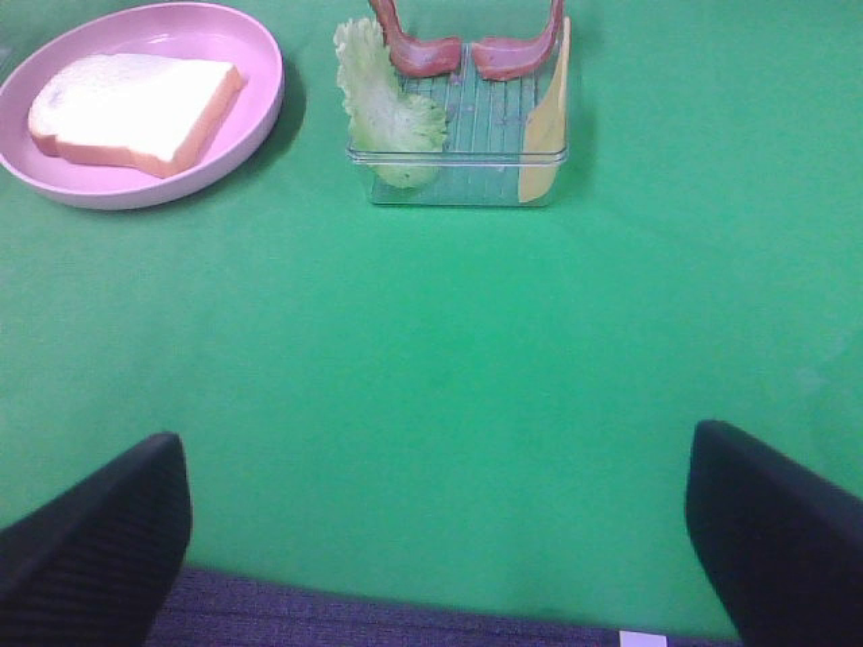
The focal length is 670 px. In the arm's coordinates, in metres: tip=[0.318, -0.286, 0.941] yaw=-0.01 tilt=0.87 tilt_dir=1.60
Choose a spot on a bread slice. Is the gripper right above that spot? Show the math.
Bread slice: at (139, 111)
Going straight down, the gripper lands at: (440, 592)
Offset right in the image ≈ -0.201 m
Offset up in the image ≈ 0.305 m
Image right, in the arm's axes = (cos(yaw), sin(yaw)) = (cos(-0.01), sin(-0.01)) = (1.000, -0.010)
Image up, in the arm's axes = (-sin(yaw), cos(yaw)) = (0.010, 1.000)
Move = offset right · image right + offset up · image up = -0.201 · (1.000, -0.010) + 0.305 · (0.010, 1.000) = (-0.198, 0.307) m
Target = tip + move = (0.318, -0.286) + (-0.198, 0.307) = (0.120, 0.021) m
Distance to move = √((-0.198)² + 0.307²) = 0.365 m
Lined up (within 0.02 m)? 0.365 ≥ 0.02, so no
